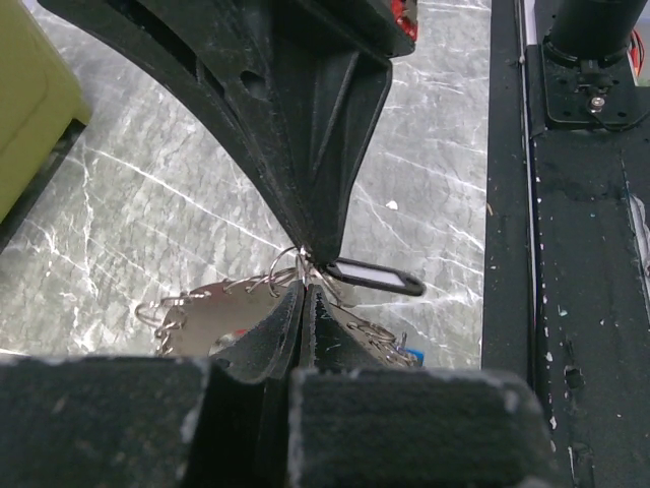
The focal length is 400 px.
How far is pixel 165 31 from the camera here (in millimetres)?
101

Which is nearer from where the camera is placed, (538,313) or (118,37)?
(118,37)

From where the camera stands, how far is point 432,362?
257 millimetres

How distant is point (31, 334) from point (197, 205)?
168 millimetres

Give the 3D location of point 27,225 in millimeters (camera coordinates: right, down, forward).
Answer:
(-288, -21, 383)

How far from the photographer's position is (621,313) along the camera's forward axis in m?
0.249

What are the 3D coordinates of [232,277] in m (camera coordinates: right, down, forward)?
(-0.072, 0.024, 0.315)

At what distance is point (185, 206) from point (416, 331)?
0.754ft

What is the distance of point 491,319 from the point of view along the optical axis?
0.268 meters

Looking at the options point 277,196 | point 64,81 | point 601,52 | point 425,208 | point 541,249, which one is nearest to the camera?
point 277,196

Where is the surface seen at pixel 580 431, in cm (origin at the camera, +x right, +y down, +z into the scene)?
(14.5, 10.5, 22.2)

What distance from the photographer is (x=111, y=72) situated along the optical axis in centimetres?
49.8

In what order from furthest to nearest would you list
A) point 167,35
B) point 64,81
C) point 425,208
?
point 64,81 > point 425,208 > point 167,35

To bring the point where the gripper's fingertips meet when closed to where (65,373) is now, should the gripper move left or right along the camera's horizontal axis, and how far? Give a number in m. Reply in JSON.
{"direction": "left", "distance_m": 0.016}

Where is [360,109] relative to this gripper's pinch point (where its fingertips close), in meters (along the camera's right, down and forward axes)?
(0.020, -0.070, 0.001)

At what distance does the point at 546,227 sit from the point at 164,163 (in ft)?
1.139

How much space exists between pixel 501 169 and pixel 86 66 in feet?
1.721

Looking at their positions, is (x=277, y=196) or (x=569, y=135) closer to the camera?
(x=277, y=196)

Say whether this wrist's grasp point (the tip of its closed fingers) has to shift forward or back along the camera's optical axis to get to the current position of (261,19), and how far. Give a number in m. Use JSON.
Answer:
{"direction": "back", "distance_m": 0.052}

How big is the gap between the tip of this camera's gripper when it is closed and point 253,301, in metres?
0.033

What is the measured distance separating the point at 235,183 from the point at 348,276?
233mm

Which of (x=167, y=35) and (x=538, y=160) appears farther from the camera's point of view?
(x=538, y=160)

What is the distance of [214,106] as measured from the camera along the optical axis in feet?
0.392

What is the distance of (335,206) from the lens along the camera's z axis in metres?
0.154

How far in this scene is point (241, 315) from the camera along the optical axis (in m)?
0.176

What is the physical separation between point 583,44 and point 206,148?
35.5 centimetres

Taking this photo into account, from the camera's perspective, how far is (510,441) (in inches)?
1.17
